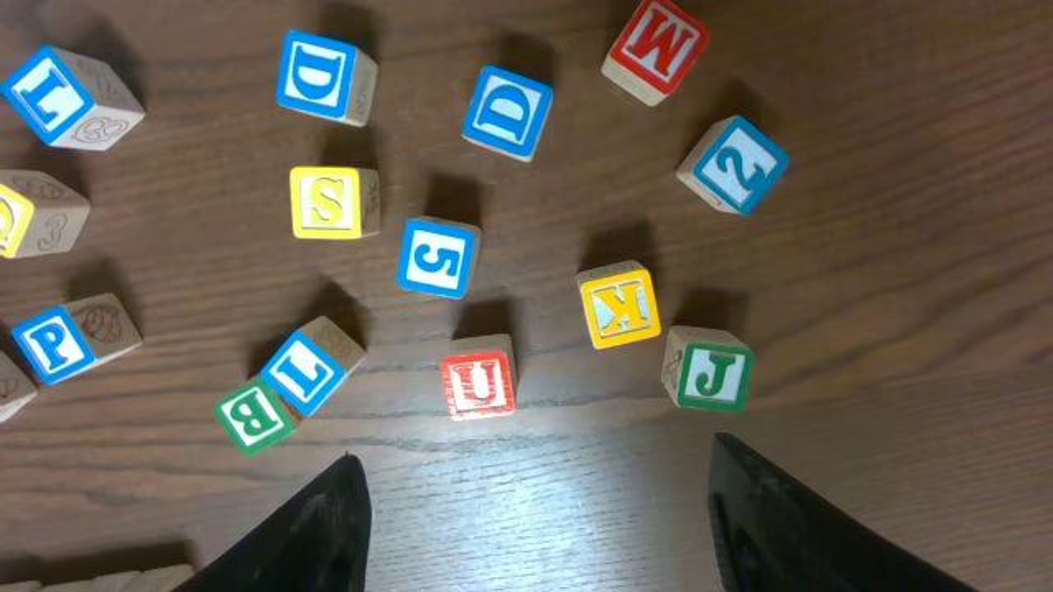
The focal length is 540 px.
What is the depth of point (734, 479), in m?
0.082
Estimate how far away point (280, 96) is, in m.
0.219
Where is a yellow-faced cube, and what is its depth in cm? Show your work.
Position in the image: (334, 191)
Edges: (334, 168), (334, 239)
Size in pixels = 239 - 168 = 71 px
True size ≈ 3.0 cm
Distance = focal length × true size / size in pixels = 540 × 3.0 / 71 = 22.8 cm
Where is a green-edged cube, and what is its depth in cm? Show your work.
Position in the image: (257, 421)
Edges: (235, 390), (272, 443)
Size in pixels = √((272 - 235)² + (443 - 390)²) = 65 px
True size ≈ 3.0 cm
Distance = focal length × true size / size in pixels = 540 × 3.0 / 65 = 24.9 cm
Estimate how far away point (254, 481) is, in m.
0.286
